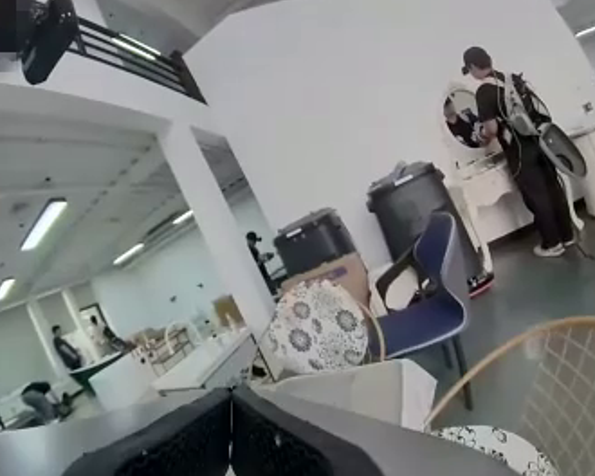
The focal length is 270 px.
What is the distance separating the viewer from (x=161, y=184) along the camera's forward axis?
347.6 cm

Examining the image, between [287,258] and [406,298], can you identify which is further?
[287,258]

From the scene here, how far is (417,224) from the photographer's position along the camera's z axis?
1881 millimetres

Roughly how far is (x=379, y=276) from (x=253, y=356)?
3.437ft

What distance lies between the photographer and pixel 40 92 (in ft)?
3.182

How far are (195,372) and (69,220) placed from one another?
321.6 cm

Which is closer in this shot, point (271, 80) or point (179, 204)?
point (271, 80)

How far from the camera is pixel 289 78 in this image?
2.683 m

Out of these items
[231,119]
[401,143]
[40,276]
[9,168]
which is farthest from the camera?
[40,276]

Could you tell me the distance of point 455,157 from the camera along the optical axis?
2453 mm

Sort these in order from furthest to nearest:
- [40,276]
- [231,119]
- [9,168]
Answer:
[40,276] → [231,119] → [9,168]

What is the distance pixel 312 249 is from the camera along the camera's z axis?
2.114m

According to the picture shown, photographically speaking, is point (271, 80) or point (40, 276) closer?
point (271, 80)

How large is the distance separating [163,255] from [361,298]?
4994 millimetres

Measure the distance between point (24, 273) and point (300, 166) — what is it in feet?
15.906

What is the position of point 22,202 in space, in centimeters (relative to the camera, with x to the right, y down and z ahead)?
(-274.7, -42.8, 188.4)

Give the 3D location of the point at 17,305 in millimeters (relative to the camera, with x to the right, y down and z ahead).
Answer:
(-5391, 1288, 3435)

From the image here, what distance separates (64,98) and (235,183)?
440.8cm

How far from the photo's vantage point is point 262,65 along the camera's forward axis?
107.17 inches

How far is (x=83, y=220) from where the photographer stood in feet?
10.465

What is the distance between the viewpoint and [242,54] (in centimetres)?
275.2

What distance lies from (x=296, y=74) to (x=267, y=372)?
282.4 centimetres

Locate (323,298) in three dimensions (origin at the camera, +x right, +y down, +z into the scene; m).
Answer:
(0.103, 0.228, 1.040)
